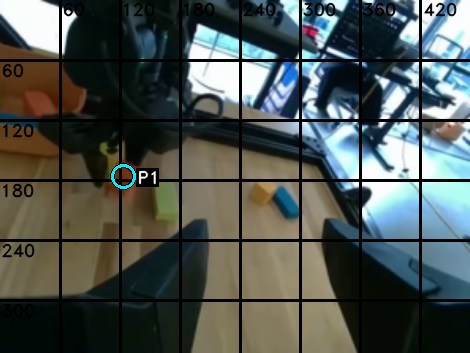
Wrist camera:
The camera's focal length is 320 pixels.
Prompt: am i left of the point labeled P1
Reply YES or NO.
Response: NO

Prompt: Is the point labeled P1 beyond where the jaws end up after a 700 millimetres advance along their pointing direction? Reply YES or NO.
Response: NO

